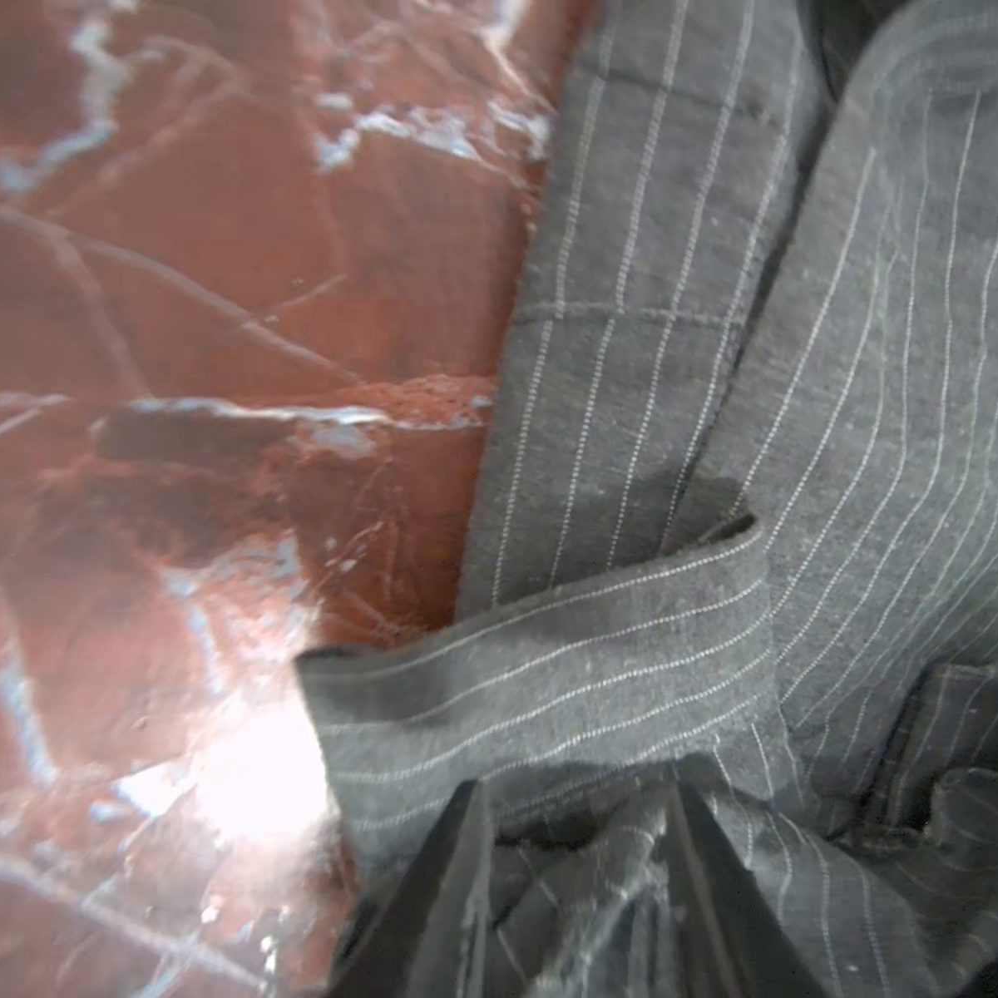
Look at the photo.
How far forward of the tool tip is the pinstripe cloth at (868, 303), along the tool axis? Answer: roughly 59 millimeters
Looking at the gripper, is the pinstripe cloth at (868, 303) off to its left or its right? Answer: right
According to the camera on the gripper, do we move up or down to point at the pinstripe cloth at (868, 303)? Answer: up
